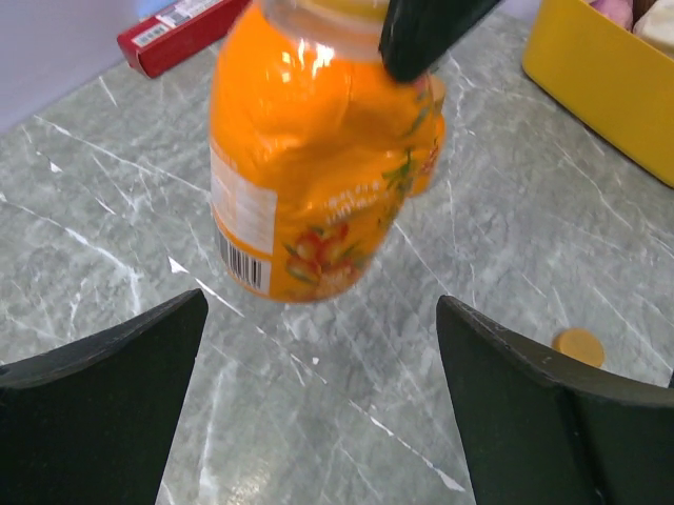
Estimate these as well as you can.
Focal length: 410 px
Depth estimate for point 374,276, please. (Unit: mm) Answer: 395 millimetres, roughly.
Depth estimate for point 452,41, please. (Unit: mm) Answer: 87 millimetres, roughly.
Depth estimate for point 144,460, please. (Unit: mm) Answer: 106 millimetres, roughly.
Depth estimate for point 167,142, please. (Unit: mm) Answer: 471 millimetres, roughly.
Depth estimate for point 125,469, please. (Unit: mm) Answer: 96 millimetres, roughly.
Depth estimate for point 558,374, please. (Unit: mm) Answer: 80 millimetres, roughly.
